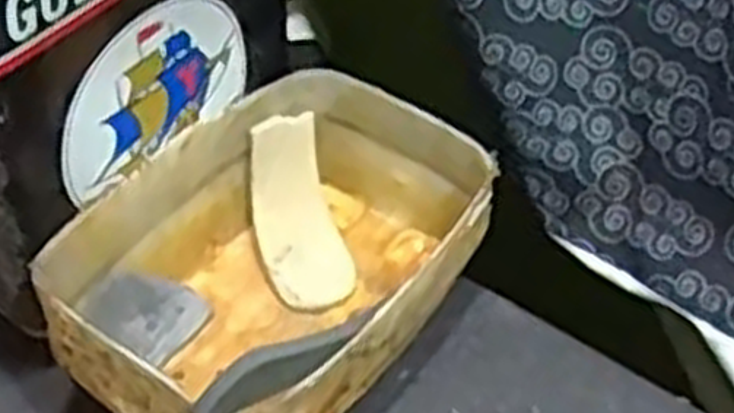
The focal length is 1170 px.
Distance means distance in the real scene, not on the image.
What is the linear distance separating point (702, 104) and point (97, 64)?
288mm

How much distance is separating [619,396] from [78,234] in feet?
0.779

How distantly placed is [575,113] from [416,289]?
0.578 feet

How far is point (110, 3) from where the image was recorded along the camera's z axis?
436 mm

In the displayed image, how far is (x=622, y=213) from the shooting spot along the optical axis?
60.0cm

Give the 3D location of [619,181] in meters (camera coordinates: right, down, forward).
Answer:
(0.130, -0.013, 0.599)

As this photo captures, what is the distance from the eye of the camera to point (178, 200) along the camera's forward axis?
51.8cm

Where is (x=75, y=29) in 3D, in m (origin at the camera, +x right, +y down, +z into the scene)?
(-0.106, -0.064, 0.429)

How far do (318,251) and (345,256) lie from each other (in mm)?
12

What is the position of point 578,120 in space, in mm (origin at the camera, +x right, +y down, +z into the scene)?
(108, -44, 593)

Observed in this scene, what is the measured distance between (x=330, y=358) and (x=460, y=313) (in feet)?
0.381

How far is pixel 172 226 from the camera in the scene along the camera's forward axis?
524 mm

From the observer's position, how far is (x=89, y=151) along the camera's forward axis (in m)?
0.466

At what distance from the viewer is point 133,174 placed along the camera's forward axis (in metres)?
0.487

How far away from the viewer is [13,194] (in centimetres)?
45.1

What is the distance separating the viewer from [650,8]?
568mm

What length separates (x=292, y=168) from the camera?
0.549m

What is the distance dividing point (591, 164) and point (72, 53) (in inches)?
11.01

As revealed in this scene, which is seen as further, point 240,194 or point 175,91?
point 240,194
